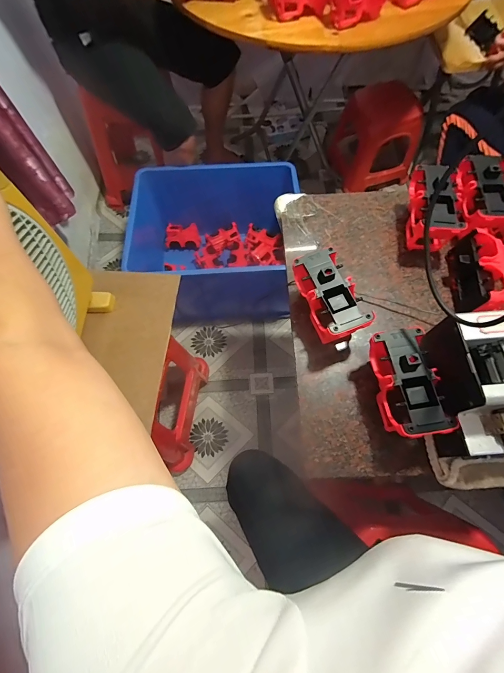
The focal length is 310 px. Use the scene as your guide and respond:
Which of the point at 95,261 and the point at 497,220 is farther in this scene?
the point at 95,261

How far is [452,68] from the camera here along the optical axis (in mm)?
1134

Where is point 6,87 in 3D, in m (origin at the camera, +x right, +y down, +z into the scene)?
(-0.822, -0.831, 1.035)

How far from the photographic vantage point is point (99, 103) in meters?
1.18

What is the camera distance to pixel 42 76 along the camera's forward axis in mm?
1229

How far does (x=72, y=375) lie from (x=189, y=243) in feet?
4.54

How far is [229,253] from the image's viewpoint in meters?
1.45

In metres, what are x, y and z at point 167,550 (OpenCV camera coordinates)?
(-0.042, 0.105, 0.152)

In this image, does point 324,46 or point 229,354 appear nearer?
point 324,46

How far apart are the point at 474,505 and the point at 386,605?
1.17 metres

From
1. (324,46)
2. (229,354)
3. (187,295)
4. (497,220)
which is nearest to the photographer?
(497,220)

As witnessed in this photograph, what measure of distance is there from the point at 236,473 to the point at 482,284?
57.7 cm

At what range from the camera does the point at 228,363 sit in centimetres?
125.6

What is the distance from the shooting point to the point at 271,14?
2.860 ft

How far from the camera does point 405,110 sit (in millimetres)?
1351

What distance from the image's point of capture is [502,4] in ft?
3.99

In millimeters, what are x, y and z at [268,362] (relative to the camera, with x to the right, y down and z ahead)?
(65, 106, 1257)

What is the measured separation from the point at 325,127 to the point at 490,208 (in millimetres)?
1587

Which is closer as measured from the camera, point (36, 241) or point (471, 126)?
point (36, 241)

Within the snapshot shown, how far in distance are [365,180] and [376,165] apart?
10.07 inches

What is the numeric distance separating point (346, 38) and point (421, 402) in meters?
0.97

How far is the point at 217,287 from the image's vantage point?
1.15m

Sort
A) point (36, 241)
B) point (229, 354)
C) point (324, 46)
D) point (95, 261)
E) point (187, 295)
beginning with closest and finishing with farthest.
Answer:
1. point (36, 241)
2. point (324, 46)
3. point (187, 295)
4. point (229, 354)
5. point (95, 261)
